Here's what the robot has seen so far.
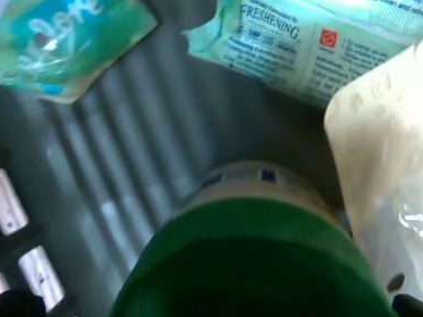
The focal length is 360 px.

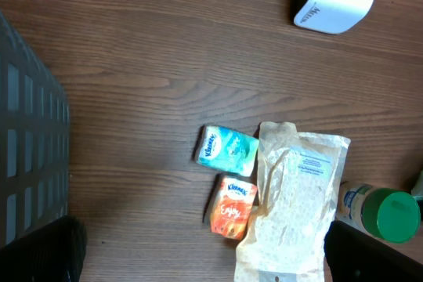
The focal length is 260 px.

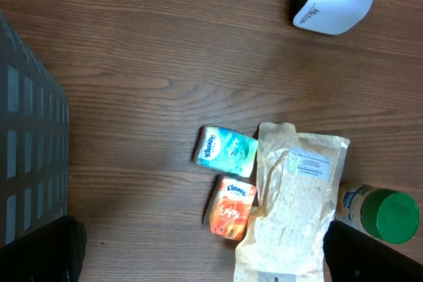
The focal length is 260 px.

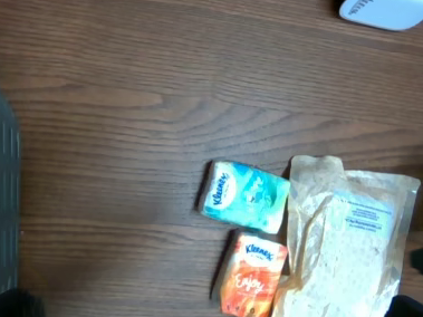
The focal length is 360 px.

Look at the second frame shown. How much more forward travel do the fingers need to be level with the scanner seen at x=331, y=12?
The forward offset of the scanner seen at x=331, y=12 from the gripper's fingertips along the tool axis is 309 millimetres.
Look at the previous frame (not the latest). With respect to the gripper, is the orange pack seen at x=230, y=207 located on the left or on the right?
The lateral correction needed for the orange pack seen at x=230, y=207 is to the right.
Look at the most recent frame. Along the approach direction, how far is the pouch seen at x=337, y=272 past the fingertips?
The remaining forward travel before the fingers are even with the pouch seen at x=337, y=272 is 196 millimetres.
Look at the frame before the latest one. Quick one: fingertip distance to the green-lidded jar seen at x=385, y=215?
Measured at the fingertips, my distance to the green-lidded jar seen at x=385, y=215 is 320 millimetres.
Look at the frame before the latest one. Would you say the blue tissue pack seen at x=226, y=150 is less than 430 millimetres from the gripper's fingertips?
yes
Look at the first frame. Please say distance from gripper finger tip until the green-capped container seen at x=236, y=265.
Measured at the fingertips, my distance to the green-capped container seen at x=236, y=265 is 31 millimetres.
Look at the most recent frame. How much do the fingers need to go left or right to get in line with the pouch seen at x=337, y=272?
Laterally, the pouch seen at x=337, y=272 lies away from the gripper tips by 118 millimetres to the right.
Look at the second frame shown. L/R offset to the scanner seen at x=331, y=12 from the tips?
Measured left/right from the fingertips, the scanner seen at x=331, y=12 sits 172 millimetres to the right.
